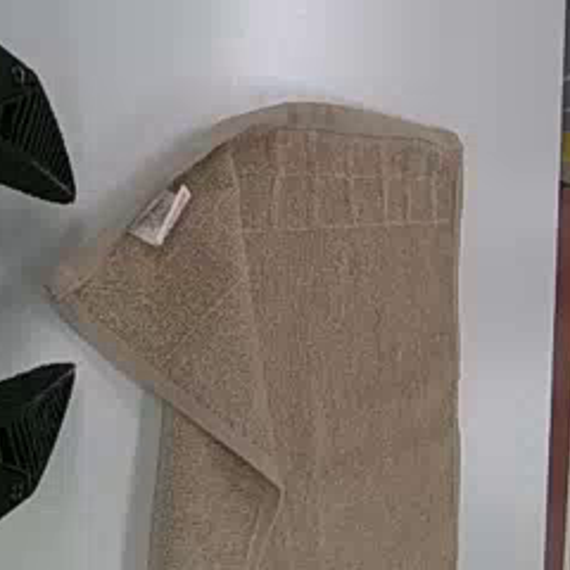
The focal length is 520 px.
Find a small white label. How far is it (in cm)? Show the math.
Location: (162, 217)
Endpoints: (142, 241), (179, 186)
Span in pixels = sqrt((179 - 142)^2 + (241 - 186)^2) = 66 px
Physical span: about 3.2 cm
Distance = focal length * physical span / span in pixels = 520 * 3.2 / 66 = 25.2 cm
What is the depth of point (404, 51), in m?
0.347
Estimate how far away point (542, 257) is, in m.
0.490
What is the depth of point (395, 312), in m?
0.347
